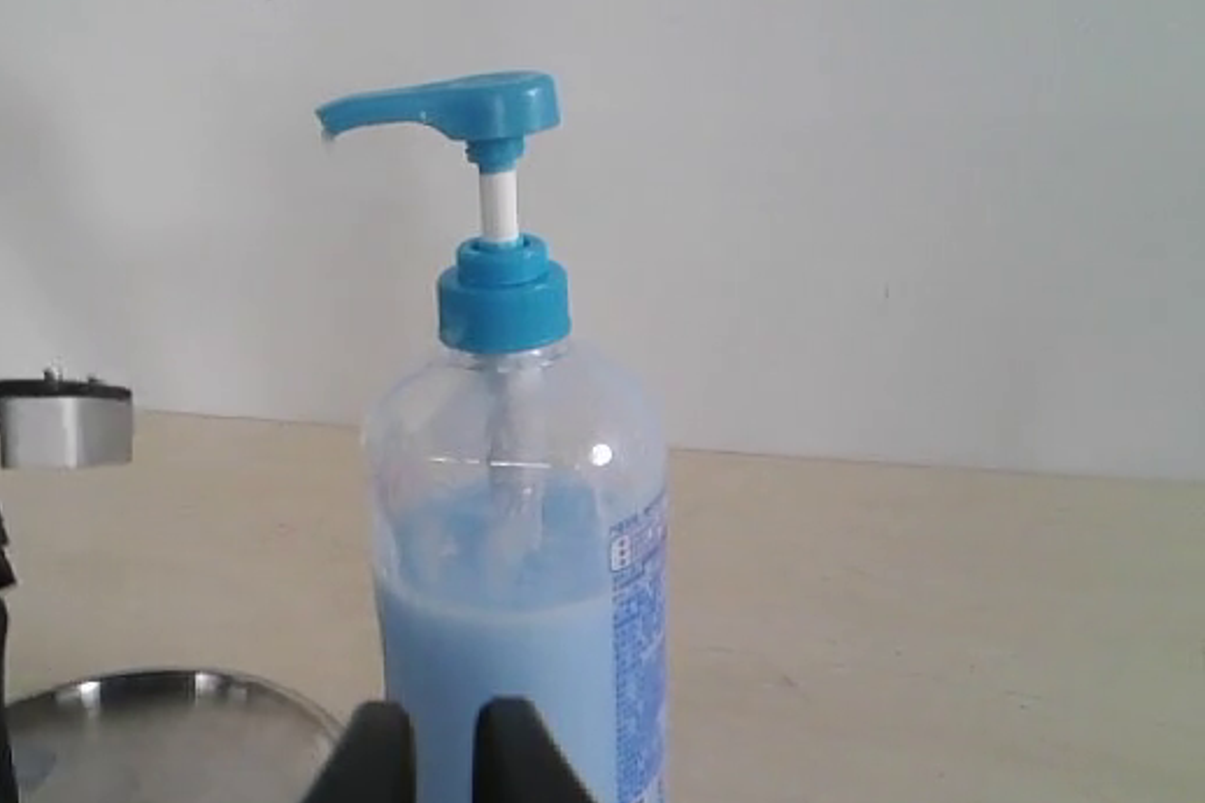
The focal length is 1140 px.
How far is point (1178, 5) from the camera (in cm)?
50.0
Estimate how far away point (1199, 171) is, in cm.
52.9
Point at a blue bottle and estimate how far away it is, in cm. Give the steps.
Location: (515, 452)
Edge pixels: (372, 525), (663, 491)
Apparent size = √((663 − 372)² + (525 − 491)²) = 293 px
Real size ≈ 7.9 cm
Depth = focal length × real size ÷ apparent size = 1140 × 7.9 ÷ 293 = 30.7 cm
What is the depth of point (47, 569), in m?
0.62
